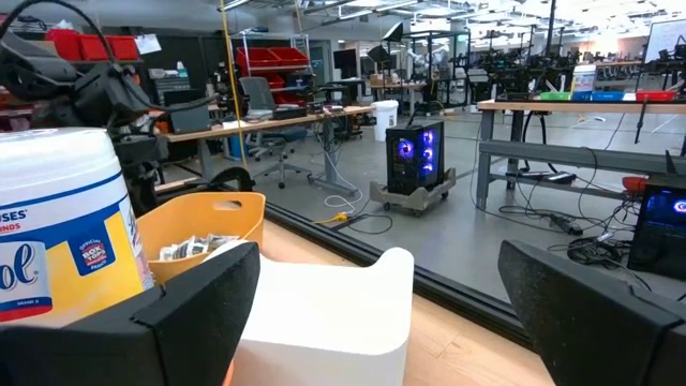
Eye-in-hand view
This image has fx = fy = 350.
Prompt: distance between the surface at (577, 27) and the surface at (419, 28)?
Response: 2.46 m

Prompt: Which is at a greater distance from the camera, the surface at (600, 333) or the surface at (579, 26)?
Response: the surface at (579, 26)

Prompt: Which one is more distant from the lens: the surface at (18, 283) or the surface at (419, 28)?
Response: the surface at (419, 28)

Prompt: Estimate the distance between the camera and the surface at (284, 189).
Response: 3.58 m

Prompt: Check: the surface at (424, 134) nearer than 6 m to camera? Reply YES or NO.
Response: YES

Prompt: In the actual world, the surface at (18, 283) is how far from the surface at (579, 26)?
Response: 4.09 m

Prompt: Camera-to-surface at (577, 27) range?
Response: 3.16 m

